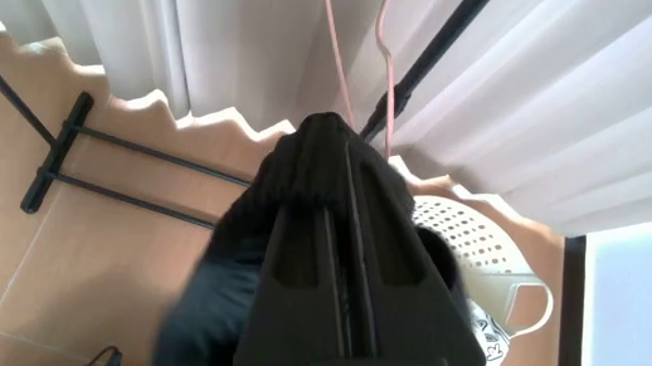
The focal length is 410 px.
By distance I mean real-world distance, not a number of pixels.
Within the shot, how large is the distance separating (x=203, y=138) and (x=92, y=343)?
678mm

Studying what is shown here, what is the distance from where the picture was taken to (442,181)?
144.1 cm

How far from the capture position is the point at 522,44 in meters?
0.785

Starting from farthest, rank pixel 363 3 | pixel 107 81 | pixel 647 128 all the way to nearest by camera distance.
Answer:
pixel 107 81, pixel 647 128, pixel 363 3

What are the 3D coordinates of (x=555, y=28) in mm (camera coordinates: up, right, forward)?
(271, 400, 729)

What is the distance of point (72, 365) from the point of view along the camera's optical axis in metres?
1.043

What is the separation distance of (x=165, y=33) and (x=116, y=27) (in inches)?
6.82

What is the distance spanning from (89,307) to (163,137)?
54.7 cm

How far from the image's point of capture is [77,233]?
3.762ft

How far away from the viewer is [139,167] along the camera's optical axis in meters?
1.250

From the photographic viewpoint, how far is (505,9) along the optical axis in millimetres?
717

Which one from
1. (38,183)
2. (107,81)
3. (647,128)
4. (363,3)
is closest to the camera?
(363,3)

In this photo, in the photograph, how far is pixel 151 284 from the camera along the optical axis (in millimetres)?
1157

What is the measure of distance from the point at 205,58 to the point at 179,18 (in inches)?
6.61

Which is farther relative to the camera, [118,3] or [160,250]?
[160,250]

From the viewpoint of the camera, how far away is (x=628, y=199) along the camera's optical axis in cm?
118.9

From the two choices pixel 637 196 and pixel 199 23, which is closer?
pixel 199 23

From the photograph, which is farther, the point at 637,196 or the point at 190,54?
the point at 637,196

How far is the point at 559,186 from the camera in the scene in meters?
1.239

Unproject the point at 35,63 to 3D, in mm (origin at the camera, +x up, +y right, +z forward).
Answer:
(390, -946, 1264)

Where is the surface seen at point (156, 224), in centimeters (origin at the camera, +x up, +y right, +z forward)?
(-12.6, -51.4, 121.3)

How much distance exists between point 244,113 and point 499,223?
0.984 meters

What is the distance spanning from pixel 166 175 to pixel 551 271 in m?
1.378
